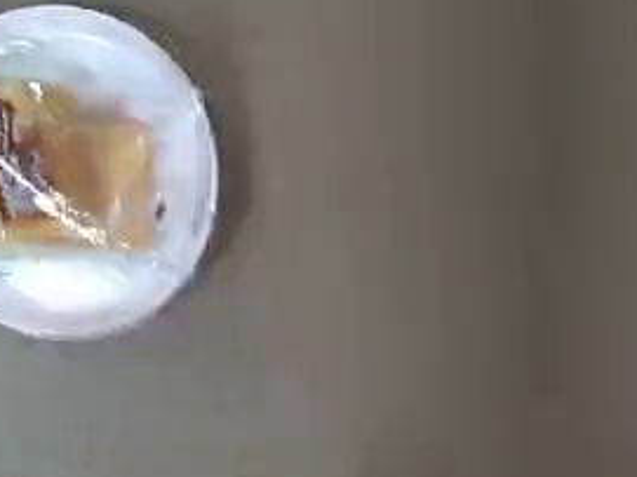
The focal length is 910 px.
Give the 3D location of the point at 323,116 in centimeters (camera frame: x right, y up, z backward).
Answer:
(0.4, 6.8, -52.2)

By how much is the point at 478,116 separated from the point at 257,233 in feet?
0.469

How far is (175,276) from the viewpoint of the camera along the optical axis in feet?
1.752

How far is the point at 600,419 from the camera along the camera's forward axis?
49.5 centimetres

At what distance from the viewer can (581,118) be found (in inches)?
19.17

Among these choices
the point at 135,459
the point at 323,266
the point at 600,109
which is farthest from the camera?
the point at 135,459

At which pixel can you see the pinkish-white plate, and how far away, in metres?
[69,297], 0.559 metres

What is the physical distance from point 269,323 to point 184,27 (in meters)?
0.174

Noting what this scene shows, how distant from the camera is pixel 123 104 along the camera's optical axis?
542 millimetres

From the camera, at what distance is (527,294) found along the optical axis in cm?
50.0

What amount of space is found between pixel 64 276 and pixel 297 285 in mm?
139

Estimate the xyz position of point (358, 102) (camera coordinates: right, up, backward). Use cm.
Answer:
(2.3, 7.6, -51.6)

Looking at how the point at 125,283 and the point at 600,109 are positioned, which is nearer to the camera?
the point at 600,109

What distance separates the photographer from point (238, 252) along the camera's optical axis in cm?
53.9

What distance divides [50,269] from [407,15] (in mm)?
255

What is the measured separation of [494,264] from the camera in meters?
0.503

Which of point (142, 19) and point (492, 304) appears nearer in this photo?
point (492, 304)

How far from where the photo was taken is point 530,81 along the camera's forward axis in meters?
0.492
